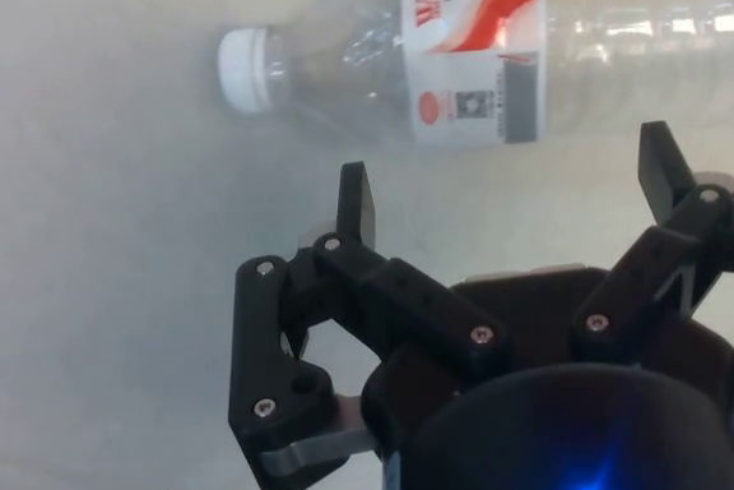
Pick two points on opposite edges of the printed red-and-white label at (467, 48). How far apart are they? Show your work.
Actual size: about 4.7 cm
Endpoints: (406, 52), (544, 44)
Apparent size = sqrt((544 - 406)^2 + (52 - 44)^2) = 138 px
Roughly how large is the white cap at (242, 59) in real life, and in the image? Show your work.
Actual size: about 3.1 cm
Endpoints: (240, 30), (247, 113)
Apparent size = sqrt((247 - 240)^2 + (113 - 30)^2) = 83 px
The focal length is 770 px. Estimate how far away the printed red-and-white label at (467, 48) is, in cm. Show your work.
Depth = focal length * actual size / apparent size = 770 * 4.7 / 138 = 26.2 cm
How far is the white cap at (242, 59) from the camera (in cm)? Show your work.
Depth = focal length * actual size / apparent size = 770 * 3.1 / 83 = 28.8 cm
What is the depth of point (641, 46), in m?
0.26
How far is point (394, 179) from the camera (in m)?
0.36
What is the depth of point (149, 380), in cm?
45.7
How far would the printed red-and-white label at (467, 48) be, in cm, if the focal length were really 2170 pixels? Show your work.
Depth = focal length * actual size / apparent size = 2170 * 4.7 / 138 = 73.9 cm
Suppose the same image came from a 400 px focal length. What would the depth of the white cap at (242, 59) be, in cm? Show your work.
Depth = focal length * actual size / apparent size = 400 * 3.1 / 83 = 14.9 cm
